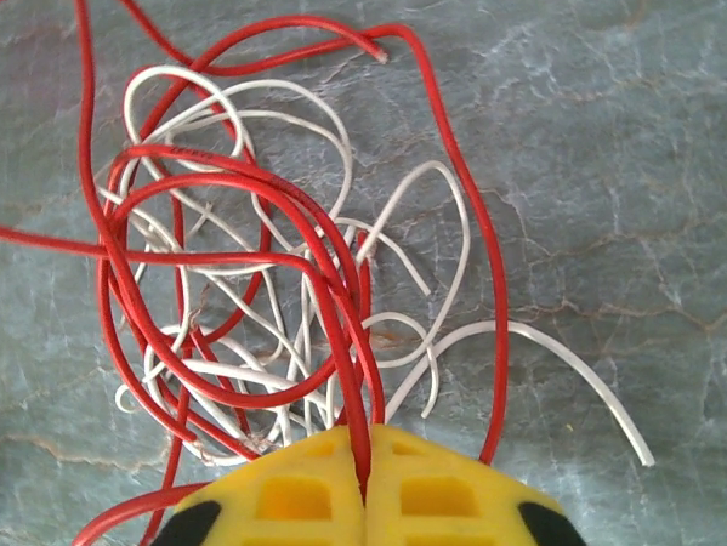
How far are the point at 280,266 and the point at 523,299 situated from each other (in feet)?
0.259

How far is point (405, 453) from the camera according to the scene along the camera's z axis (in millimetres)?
79

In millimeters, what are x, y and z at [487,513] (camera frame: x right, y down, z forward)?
(16, 31, 61)

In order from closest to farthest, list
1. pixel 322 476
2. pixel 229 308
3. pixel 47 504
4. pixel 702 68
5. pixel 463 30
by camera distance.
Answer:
1. pixel 322 476
2. pixel 702 68
3. pixel 463 30
4. pixel 229 308
5. pixel 47 504

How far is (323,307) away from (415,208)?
5.9cm

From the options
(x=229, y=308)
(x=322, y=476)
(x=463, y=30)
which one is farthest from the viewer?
(x=229, y=308)

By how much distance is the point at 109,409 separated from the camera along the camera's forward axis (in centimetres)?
18.8

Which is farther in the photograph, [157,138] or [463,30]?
[157,138]

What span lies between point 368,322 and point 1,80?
215 mm

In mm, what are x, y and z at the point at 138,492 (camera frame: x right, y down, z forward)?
(-86, 84, 181)

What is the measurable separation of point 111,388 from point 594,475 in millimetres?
174

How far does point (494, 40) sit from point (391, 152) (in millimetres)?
44

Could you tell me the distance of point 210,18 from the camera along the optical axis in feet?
0.579

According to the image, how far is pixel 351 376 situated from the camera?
84mm

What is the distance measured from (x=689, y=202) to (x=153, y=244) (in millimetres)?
156

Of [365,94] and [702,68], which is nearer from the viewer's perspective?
[702,68]

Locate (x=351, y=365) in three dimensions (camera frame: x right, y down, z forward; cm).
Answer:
(-0.2, 1.7, 8.6)

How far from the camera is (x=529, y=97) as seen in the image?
0.436 ft

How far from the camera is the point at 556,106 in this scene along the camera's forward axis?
0.427ft

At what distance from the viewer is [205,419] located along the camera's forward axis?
16.5cm

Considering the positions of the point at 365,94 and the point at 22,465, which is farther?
the point at 22,465

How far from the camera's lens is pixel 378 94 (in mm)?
150

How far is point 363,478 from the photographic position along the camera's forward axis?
71 mm
